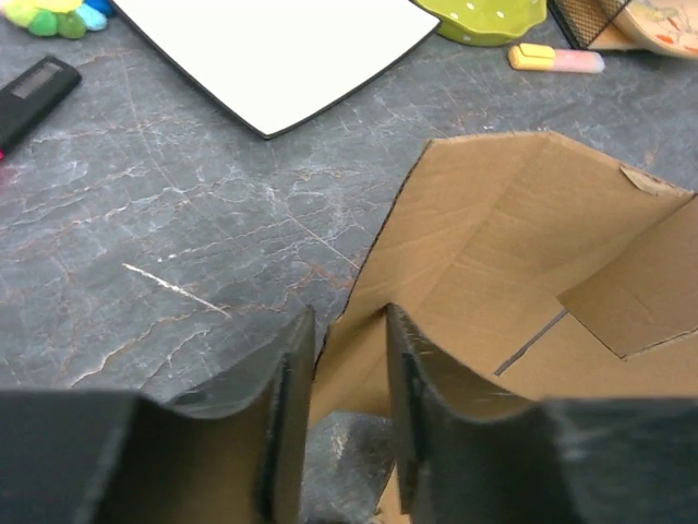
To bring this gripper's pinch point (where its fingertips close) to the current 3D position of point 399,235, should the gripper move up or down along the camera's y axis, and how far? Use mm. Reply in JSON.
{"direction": "up", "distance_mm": 27}

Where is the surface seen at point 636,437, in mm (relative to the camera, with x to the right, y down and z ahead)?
(21, 13, 32)

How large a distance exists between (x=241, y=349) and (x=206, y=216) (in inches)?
3.44

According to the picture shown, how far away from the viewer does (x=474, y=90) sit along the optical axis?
38.9 cm

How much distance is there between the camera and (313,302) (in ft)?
0.883

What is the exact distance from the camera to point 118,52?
29.4 cm

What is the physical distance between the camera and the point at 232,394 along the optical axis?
0.077m

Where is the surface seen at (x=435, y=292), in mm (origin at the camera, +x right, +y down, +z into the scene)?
(34, 12, 179)

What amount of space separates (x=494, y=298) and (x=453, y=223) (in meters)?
0.058

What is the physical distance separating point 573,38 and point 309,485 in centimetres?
50.4

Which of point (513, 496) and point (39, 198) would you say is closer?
point (513, 496)

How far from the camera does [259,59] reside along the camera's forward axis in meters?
0.309

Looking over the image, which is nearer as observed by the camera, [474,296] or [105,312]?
[474,296]

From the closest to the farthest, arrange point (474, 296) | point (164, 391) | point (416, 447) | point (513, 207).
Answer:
point (416, 447) < point (513, 207) < point (474, 296) < point (164, 391)

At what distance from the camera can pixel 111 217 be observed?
252 mm

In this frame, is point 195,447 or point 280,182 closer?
point 195,447

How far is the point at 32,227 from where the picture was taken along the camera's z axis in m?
0.237

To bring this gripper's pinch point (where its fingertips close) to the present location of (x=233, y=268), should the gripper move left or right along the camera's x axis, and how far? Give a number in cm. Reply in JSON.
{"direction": "left", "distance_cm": 7.3}

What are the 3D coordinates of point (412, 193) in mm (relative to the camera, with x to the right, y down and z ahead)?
(16, -20, 121)

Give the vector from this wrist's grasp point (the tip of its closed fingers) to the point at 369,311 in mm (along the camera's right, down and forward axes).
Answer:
(7, -1, 6)

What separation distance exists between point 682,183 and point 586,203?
387mm

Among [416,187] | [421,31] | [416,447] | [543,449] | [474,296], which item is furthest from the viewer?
[421,31]

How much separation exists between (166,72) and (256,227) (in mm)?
134

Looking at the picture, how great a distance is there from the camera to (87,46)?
289 mm

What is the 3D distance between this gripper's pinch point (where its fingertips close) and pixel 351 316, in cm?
0.1

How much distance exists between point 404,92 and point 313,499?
30.9cm

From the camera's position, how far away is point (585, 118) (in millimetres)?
423
